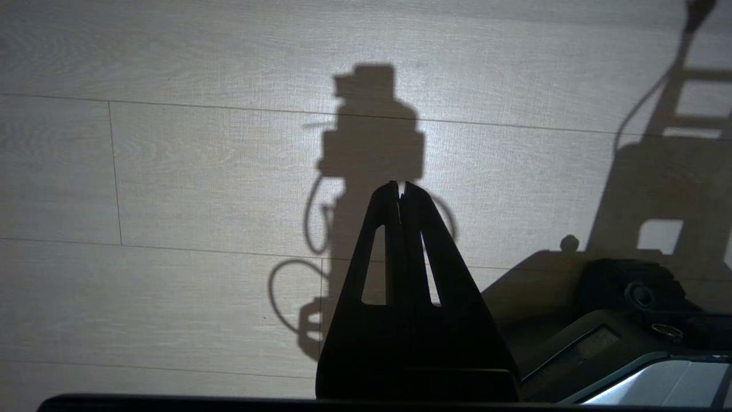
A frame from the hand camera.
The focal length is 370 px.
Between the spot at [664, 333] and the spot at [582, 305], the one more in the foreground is the spot at [664, 333].
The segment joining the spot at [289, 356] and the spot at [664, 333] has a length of 18.2 in.
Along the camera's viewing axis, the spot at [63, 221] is 20.5 in out.
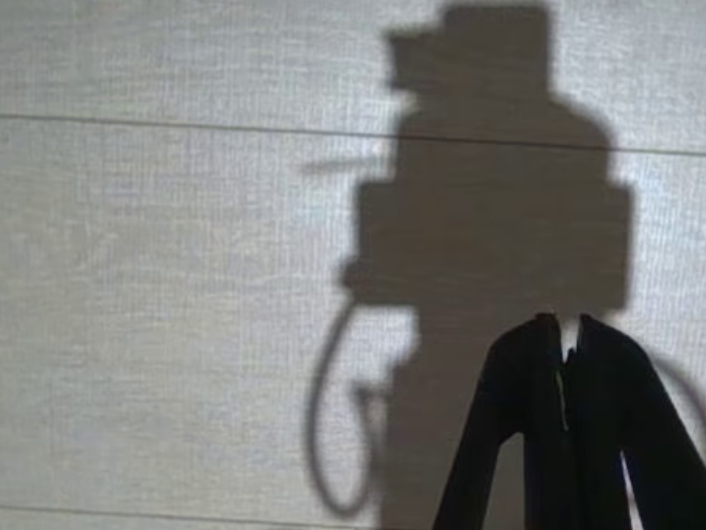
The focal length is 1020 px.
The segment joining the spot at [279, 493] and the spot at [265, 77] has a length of 8.1 in.
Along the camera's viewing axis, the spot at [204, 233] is 20.1 in out.
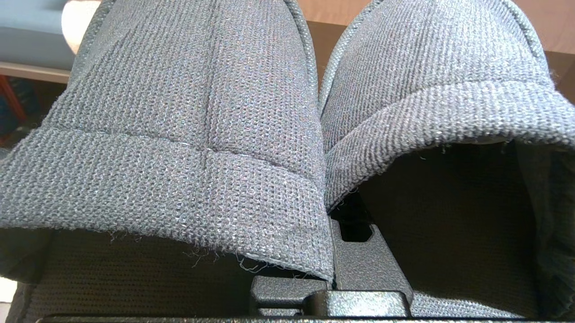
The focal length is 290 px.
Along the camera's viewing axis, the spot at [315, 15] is 18.9 in out.
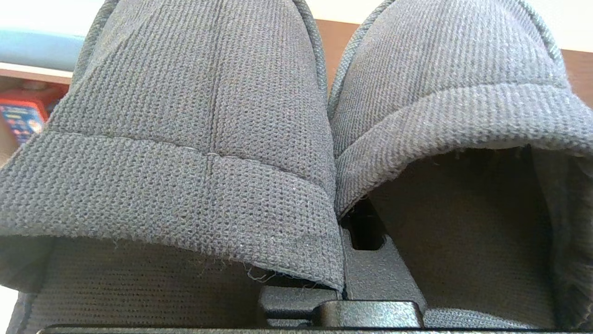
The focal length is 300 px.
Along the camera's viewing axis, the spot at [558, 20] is 18.5 in out.
